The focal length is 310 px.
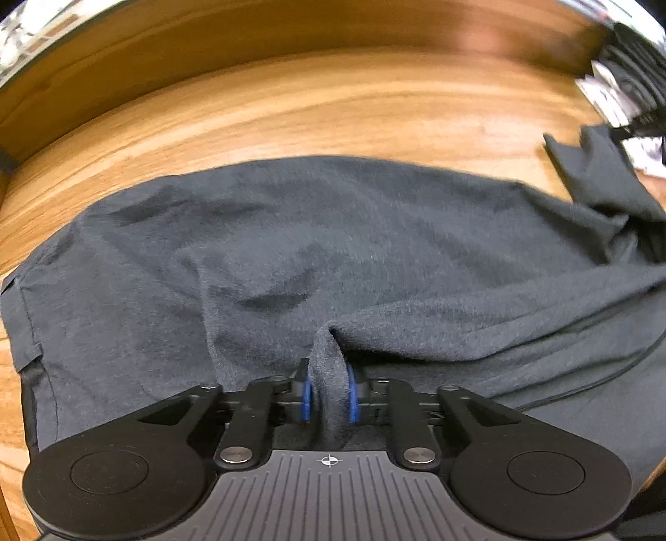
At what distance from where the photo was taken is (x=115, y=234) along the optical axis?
0.610 feet

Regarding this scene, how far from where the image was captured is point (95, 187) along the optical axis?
0.741 feet

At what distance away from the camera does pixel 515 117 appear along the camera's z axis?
0.256 m

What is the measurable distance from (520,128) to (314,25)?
0.236m

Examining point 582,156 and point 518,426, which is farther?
point 582,156

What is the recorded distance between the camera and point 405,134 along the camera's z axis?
0.239m

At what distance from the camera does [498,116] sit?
0.254 metres

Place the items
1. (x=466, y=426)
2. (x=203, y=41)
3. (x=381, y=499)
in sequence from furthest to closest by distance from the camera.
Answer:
1. (x=203, y=41)
2. (x=466, y=426)
3. (x=381, y=499)

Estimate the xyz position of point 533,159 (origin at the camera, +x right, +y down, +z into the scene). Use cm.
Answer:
(19.4, -11.9, 23.8)

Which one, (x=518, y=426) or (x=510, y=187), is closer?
(x=518, y=426)

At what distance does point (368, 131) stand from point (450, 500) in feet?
0.839

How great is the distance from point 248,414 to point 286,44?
34.0cm

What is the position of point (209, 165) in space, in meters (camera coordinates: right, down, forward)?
(-0.098, -0.096, 0.228)

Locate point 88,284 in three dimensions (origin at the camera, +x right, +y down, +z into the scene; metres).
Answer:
(-0.173, 0.000, 0.175)

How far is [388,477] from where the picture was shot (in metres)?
0.052

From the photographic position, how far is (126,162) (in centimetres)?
23.3

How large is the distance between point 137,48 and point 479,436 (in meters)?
0.386

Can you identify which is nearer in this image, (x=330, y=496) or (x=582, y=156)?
(x=330, y=496)

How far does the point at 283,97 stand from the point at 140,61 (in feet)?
0.560

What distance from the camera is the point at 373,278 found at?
166 mm

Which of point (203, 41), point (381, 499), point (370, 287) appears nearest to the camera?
point (381, 499)

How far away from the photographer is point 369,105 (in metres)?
0.249

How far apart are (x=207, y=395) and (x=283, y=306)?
81 millimetres
